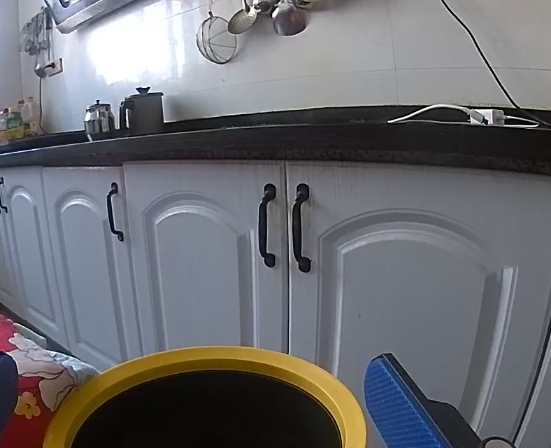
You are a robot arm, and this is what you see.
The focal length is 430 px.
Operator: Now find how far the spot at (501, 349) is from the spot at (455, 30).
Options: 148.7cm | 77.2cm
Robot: 77.2cm
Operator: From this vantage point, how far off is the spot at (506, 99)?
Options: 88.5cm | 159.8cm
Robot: 88.5cm
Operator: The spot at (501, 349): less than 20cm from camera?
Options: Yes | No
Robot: No
